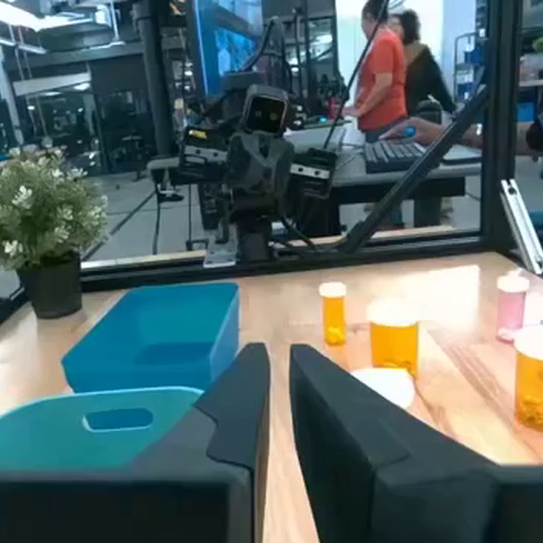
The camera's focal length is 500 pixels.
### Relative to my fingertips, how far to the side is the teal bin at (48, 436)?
I'd say 5.2 inches left.

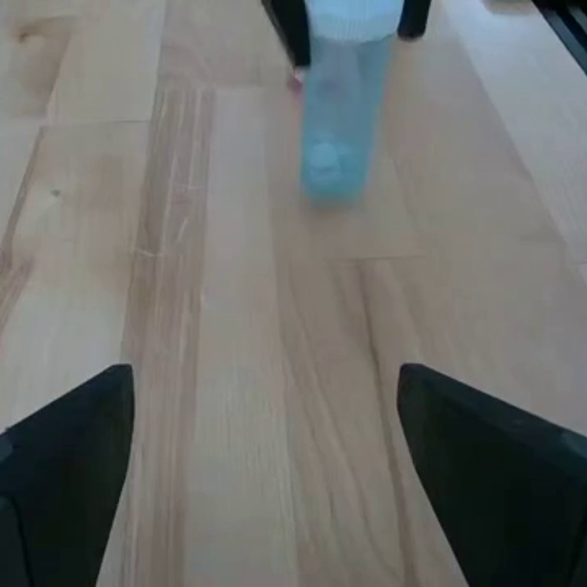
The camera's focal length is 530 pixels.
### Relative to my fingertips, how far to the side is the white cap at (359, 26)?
I'd say 1.0 inches right.

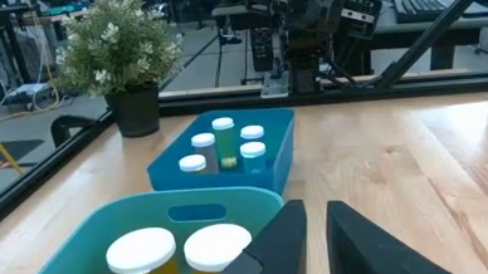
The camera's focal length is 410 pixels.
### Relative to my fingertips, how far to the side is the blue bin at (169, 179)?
I'd say 4.5 inches left.

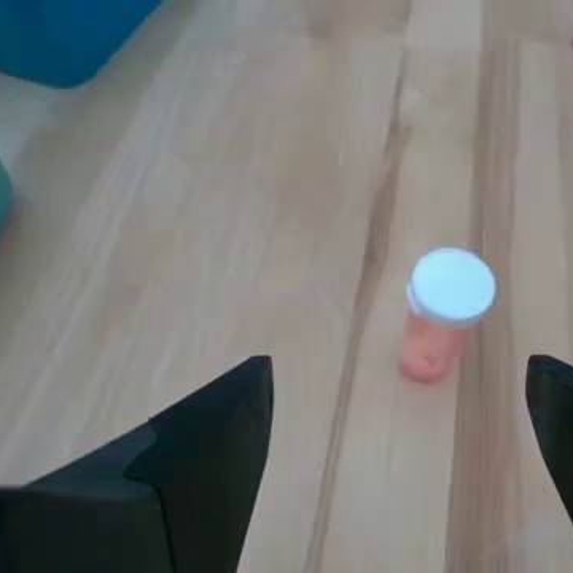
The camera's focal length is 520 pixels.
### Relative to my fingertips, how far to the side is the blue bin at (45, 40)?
I'd say 6.7 inches left.

